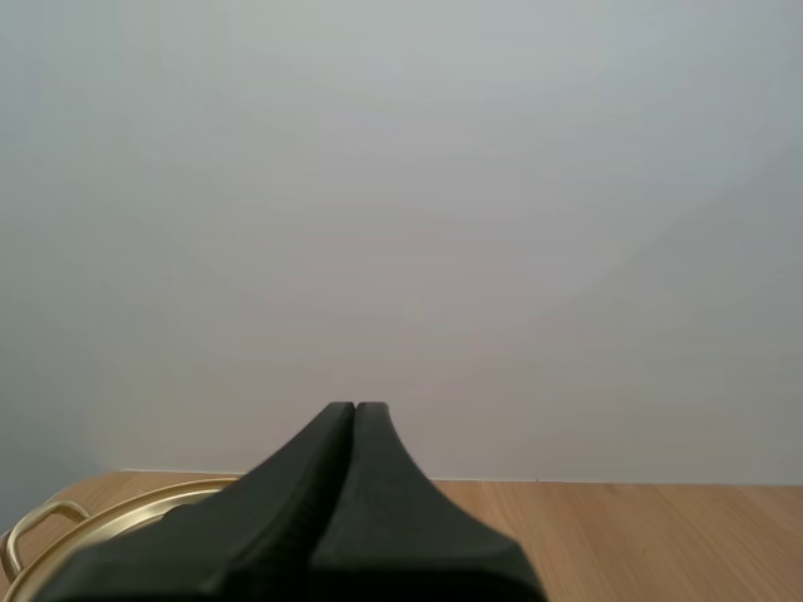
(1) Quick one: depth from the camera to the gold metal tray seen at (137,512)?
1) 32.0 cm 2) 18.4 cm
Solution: 1
